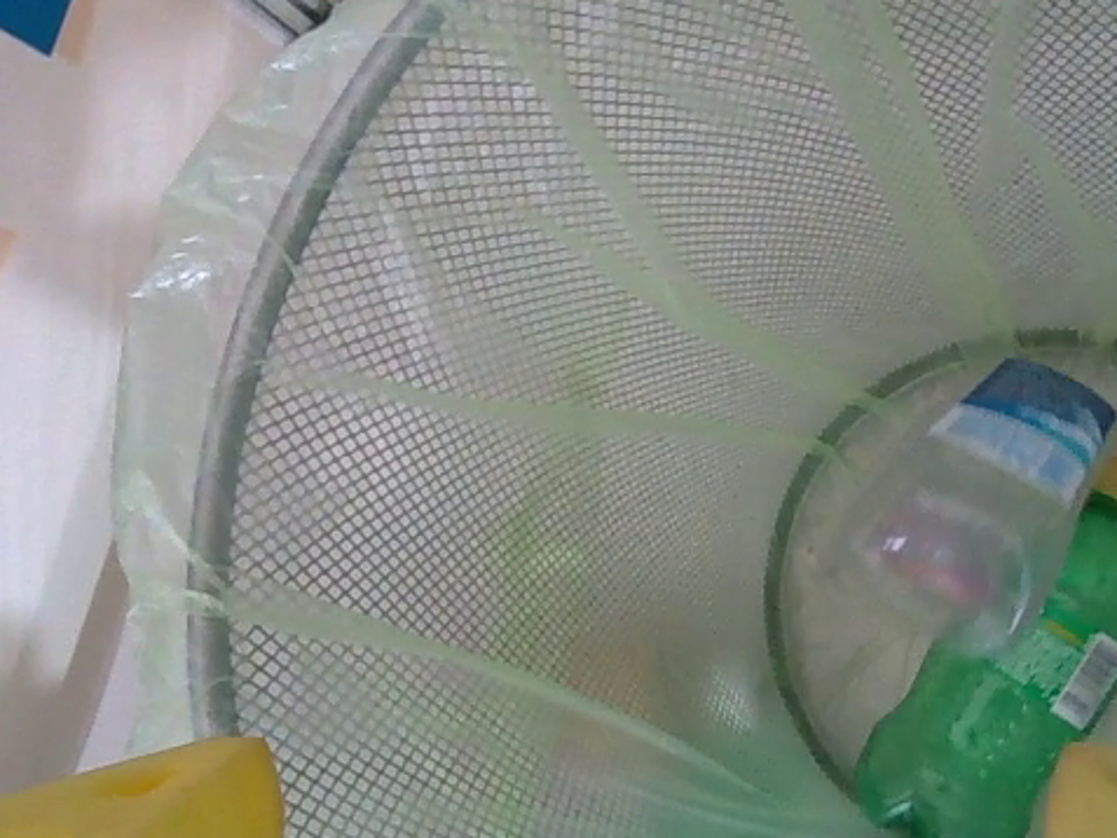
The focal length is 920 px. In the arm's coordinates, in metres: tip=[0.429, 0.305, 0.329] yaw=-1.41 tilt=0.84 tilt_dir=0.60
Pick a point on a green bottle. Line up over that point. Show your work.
Green bottle: pixel (1008, 715)
Spot straight below the gripper: (984, 734)
Gap right in the picture ≈ 0.008 m
Gap up in the picture ≈ 0.007 m
Picture right, in the arm's axes = (cos(yaw), sin(yaw)) = (cos(-1.41), sin(-1.41)) = (0.160, -0.987)
Picture up, in the arm's axes = (-sin(yaw), cos(yaw)) = (0.987, 0.160)
Move = gap right × picture right + gap up × picture up = 0.008 × (0.160, -0.987) + 0.007 × (0.987, 0.160) = (0.008, -0.007) m
Goal = tip + move = (0.429, 0.305) + (0.008, -0.007) = (0.437, 0.298) m
Length of the move = √(0.008² + (-0.007)²) = 0.011 m
Lined up already (within 0.02 m)? 0.011 < 0.02, so yes
